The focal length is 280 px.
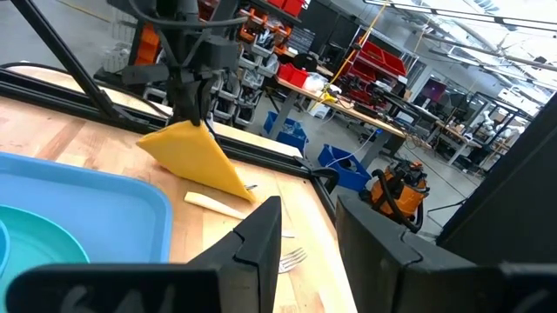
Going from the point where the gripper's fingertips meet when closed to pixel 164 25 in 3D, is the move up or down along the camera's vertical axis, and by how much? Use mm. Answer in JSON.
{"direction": "up", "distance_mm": 182}

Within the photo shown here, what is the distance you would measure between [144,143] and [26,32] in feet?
9.951

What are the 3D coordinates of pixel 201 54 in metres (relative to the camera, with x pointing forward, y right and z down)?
(0.375, -0.105, -0.140)

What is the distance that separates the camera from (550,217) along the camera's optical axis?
5.998 ft

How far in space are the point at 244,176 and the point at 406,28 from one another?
226.25 inches

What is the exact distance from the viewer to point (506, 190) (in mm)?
2187

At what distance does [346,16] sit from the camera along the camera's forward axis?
173.33 inches

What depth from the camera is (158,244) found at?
14.62 inches

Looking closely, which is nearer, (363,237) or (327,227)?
(363,237)

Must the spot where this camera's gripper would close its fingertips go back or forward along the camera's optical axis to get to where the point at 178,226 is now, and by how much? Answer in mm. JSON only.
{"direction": "forward", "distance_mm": 325}

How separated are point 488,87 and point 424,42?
1.452 meters

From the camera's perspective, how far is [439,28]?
5.116 meters

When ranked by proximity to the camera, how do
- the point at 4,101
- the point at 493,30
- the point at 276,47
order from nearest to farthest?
the point at 4,101, the point at 276,47, the point at 493,30

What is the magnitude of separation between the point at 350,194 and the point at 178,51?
2661 mm

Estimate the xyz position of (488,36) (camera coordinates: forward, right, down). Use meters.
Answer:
(4.829, 3.644, -2.133)

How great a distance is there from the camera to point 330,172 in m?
0.777

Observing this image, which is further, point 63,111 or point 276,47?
point 276,47

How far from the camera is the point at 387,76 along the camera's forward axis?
4.660m

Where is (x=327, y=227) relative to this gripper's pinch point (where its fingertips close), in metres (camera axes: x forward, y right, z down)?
(0.502, 0.094, 0.132)

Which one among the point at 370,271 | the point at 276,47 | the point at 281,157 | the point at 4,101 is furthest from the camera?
the point at 276,47

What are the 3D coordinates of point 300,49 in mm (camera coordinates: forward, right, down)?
(4264, 322, -1667)

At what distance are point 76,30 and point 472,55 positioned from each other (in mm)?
6139

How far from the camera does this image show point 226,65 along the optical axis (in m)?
0.389

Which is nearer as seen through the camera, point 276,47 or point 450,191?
point 276,47

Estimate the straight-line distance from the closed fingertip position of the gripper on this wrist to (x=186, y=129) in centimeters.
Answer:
37.6

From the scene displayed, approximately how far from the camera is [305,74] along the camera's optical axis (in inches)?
90.11

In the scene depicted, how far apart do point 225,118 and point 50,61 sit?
56.95 inches
